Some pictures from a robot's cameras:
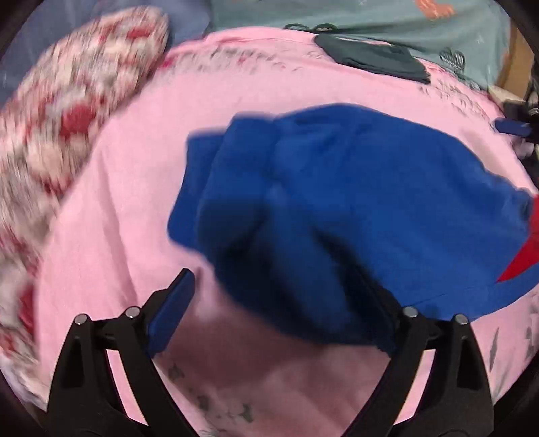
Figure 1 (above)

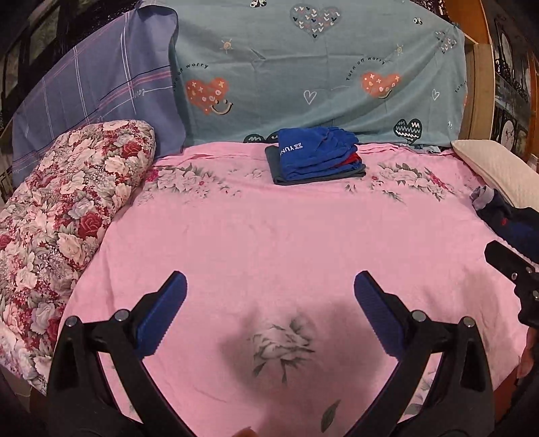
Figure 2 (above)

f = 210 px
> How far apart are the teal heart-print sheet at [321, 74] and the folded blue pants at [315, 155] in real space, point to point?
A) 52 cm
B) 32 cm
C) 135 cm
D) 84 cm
B
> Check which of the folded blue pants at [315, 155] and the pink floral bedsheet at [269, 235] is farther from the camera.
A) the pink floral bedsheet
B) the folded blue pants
B
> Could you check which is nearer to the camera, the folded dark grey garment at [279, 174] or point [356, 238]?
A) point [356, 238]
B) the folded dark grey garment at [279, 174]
A
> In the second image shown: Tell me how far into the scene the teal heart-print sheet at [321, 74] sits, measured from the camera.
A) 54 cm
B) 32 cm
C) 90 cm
A
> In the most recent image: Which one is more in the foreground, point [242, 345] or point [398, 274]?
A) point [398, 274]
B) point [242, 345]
B
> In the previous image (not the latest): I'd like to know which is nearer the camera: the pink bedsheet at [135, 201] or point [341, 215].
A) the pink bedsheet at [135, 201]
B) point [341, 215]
B
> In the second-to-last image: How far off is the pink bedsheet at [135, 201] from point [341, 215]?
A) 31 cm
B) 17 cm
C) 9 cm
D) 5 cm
B
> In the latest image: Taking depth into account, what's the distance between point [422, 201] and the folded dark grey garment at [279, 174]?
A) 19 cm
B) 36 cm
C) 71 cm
B
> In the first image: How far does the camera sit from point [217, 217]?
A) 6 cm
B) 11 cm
B
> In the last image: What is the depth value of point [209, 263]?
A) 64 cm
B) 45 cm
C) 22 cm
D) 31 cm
D
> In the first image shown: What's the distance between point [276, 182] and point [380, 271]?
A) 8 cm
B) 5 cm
A
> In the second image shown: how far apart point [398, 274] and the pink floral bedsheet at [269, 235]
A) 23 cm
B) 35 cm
A
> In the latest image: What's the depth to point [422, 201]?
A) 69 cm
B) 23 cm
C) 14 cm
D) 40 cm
D
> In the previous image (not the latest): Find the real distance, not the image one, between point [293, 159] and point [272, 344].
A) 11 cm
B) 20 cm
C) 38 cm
A
